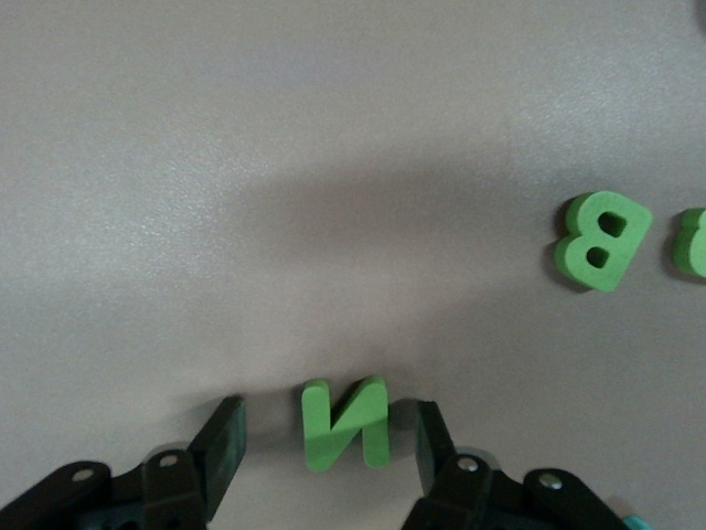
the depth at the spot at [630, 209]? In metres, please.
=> 0.142 m
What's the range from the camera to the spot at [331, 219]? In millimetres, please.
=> 146 mm
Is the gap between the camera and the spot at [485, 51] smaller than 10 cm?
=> No
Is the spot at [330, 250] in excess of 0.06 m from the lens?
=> Yes
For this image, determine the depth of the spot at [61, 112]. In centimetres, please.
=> 13.8 cm
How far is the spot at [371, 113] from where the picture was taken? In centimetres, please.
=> 14.2 cm
